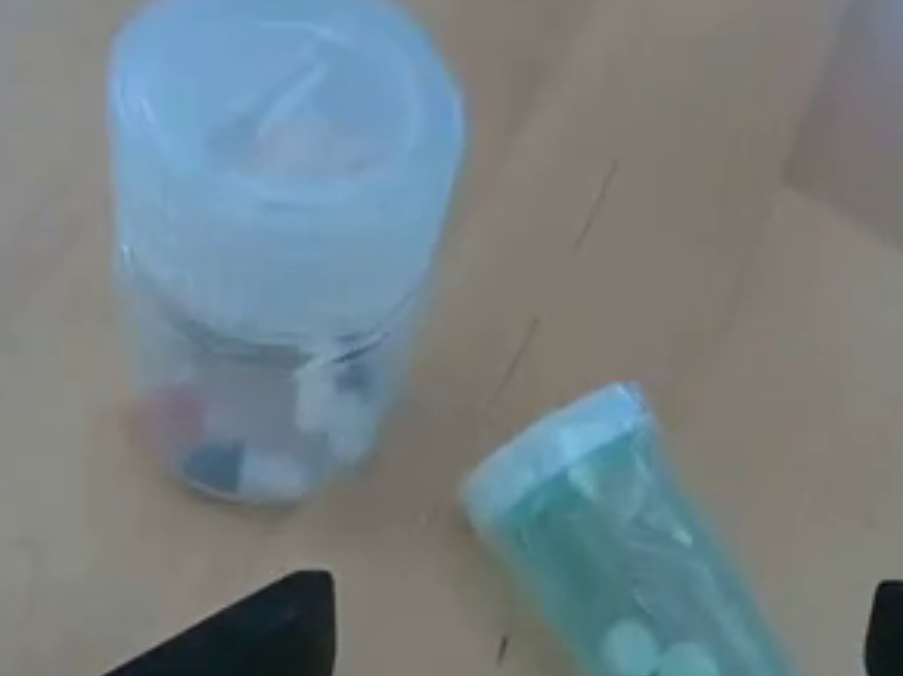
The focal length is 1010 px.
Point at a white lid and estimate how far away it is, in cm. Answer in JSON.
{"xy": [274, 227], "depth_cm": 8.7}
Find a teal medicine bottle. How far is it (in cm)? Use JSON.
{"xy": [668, 674], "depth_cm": 12.9}
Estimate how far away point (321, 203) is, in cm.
8.8
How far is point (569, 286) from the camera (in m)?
0.166
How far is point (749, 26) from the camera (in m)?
0.206
